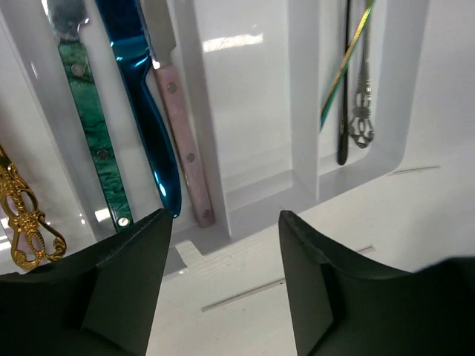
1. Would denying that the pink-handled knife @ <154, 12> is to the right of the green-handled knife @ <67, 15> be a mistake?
yes
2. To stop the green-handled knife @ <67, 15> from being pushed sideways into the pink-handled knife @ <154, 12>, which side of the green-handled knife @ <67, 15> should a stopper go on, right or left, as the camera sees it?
right
